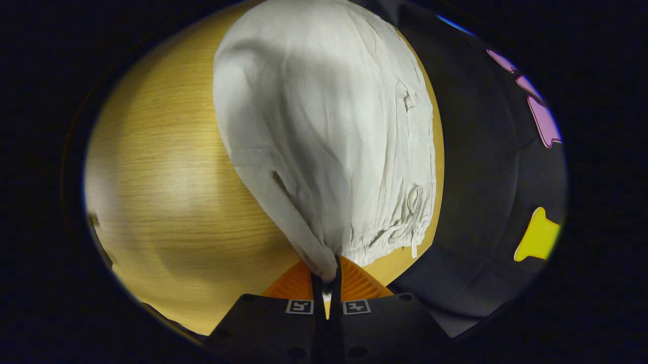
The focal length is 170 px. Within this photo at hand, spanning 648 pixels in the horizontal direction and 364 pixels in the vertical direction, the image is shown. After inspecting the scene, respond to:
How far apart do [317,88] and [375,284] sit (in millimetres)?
173

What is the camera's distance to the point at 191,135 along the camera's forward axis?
2.82 inches

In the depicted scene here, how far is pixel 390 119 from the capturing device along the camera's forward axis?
6.81 inches

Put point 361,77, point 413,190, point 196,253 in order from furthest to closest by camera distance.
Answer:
point 413,190 > point 361,77 > point 196,253

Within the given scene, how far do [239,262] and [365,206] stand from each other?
0.123 m

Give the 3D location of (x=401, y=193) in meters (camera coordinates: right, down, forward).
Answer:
(0.095, 0.011, 0.185)

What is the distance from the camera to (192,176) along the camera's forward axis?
7.7 centimetres

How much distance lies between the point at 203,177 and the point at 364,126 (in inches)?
5.76

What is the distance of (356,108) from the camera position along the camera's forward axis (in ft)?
0.464

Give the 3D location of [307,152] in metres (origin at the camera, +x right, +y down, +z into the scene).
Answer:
(-0.013, -0.028, 0.116)

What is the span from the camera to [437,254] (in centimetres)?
38.9

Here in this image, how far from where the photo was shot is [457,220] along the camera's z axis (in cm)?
32.8

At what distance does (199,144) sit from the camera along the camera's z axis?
7.7 cm

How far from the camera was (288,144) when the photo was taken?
0.108 m

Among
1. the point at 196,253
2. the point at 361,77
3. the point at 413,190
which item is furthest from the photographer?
the point at 413,190

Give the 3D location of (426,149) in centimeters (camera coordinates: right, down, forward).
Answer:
(18.2, -7.4, 24.4)

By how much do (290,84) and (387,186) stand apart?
14.8cm

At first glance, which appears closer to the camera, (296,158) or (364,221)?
(296,158)

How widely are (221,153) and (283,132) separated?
4.6 cm

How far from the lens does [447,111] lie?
1.028 feet

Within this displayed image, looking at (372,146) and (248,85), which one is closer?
(248,85)

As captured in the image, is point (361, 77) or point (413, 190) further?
point (413, 190)

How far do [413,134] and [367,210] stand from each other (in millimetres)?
164
